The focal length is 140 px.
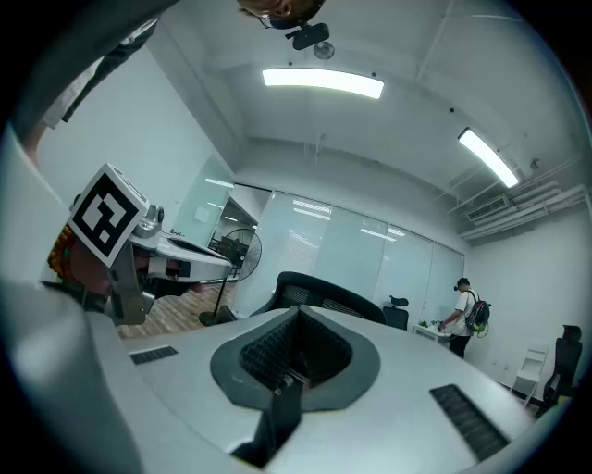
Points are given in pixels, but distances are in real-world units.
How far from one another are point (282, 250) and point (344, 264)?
102.9 cm

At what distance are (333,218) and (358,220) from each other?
425 mm

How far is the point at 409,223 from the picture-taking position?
207.6 cm

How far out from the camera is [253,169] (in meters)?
2.497

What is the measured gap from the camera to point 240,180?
2.495m

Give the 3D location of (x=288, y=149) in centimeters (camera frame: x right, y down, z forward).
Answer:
(-18.4, -173.2, 248.7)

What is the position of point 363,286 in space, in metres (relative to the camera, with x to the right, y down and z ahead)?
(1.062, 0.797, 2.077)

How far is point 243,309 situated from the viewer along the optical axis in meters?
2.133

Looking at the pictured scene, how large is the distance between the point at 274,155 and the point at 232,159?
82.9 cm

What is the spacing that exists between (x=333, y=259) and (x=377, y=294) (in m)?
0.962

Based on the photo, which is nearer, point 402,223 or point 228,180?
point 402,223

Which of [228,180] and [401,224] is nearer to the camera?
[401,224]

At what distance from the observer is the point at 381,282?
2.041 meters

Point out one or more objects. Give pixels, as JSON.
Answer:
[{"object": "chair", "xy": [324, 292]}]

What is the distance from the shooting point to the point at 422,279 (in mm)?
1939

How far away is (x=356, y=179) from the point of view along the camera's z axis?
2.272 m

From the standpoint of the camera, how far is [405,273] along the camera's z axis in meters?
2.003
